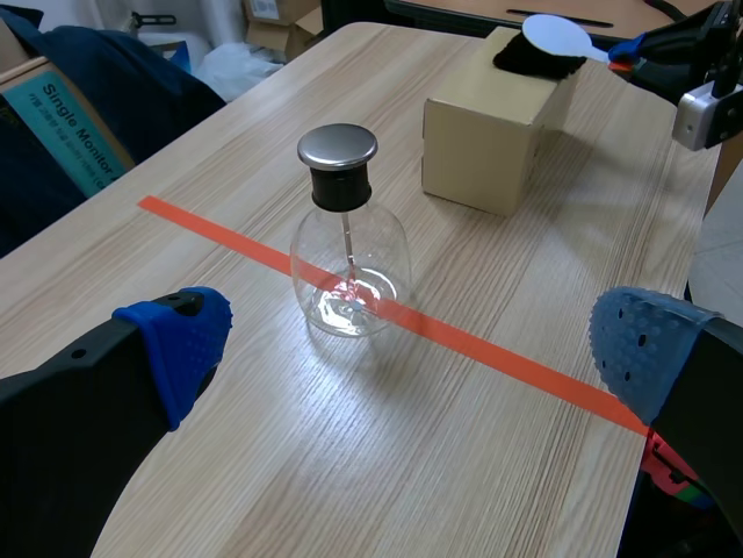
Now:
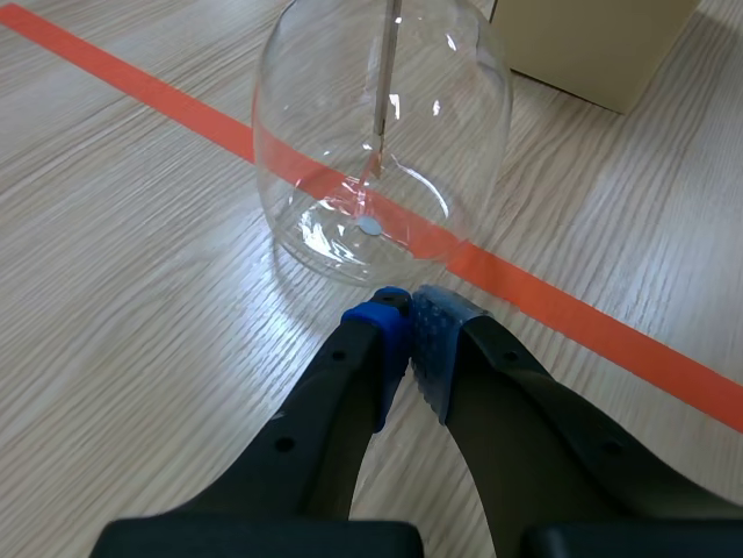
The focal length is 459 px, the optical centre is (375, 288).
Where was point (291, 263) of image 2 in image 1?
[316, 329]
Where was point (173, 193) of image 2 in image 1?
[253, 299]
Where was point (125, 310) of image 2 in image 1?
[238, 361]
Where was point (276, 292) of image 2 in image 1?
[310, 345]
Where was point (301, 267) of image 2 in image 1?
[321, 331]
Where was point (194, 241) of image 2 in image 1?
[266, 323]
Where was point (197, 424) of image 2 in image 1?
[278, 409]
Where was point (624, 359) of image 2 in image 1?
[488, 361]
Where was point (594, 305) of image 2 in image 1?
[476, 334]
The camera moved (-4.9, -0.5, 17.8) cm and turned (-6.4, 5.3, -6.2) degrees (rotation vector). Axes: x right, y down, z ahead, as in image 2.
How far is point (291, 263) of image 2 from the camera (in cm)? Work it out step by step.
In image 1: (316, 329)
Lens distortion: small
With the camera's turn undone = (316, 329) rotated by (6.4, -5.3, 6.2) degrees = (271, 269)
Disparity in x = 271 − 291 = -20 px
Pixels from centre = 271 − 375 = -104 px
Depth = (focal length × move right − pixels from centre × move ahead) ÷ disparity = (459 × (-4.9) − (-104) × 17.8) ÷ (-20) = (-2249.1 − (-1851.2)) ÷ (-20) = -397.9 ÷ (-20) = 19.9 cm
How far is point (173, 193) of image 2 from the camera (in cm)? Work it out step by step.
In image 1: (253, 299)
Lens distortion: small
With the camera's turn undone = (253, 299) rotated by (6.4, -5.3, 6.2) degrees = (208, 231)
Disparity in y = 231 − 193 = 38 px
Pixels from centre = 231 − 288 = -57 px
Depth = (focal length × move down − pixels from centre × move ahead) ÷ disparity = (459 × (-0.5) − (-57) × 17.8) ÷ 38 = (-229.5 − (-1014.6)) ÷ 38 = 785.1 ÷ 38 = 20.7 cm
